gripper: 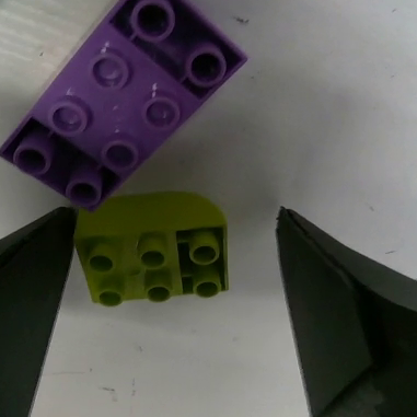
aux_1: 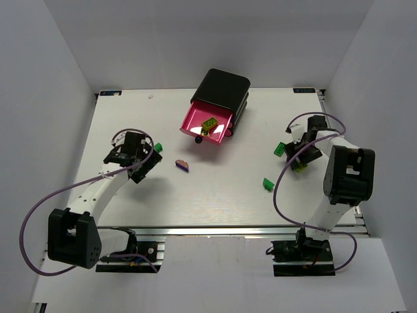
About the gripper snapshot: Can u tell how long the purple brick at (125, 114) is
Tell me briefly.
60 mm, roughly.
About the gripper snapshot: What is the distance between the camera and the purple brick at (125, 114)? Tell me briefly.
About 107 mm.
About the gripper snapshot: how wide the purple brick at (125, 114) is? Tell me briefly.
Maybe 30 mm.
